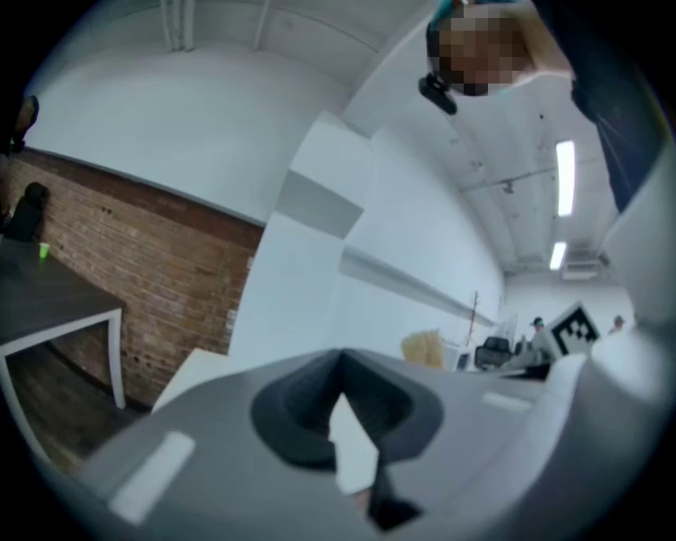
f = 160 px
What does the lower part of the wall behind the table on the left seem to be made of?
It seems to be made of brick.
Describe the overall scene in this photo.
A wide fisheye view shows a large indoor room with white walls, a high ceiling and bright strip lights, with a dark gripper in the foreground. On the left, a table stands near a lower wall section of a different material, and a person leans in at the top right with their face pixelated. In the background on the right are more people, some equipment and a black-and-white patterned marker.
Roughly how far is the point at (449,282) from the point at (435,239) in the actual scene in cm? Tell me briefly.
About 50.0 centimetres apart.
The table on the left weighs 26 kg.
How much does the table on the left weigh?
The table on the left weighs 26 kg.
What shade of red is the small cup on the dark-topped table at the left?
The small cup on that table isn't red; it is bright green.
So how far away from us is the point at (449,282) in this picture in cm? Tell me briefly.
Somewhere near 150.6 centimetres.
